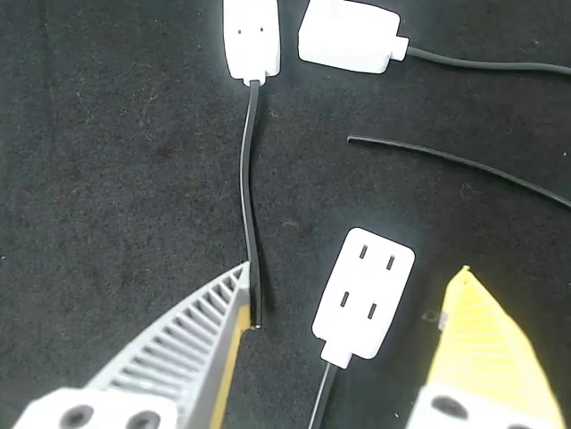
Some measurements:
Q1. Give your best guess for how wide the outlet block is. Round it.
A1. About 3 cm across.

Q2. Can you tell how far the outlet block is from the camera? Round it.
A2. Somewhere near 16 cm.

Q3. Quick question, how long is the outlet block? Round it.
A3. 6 cm.

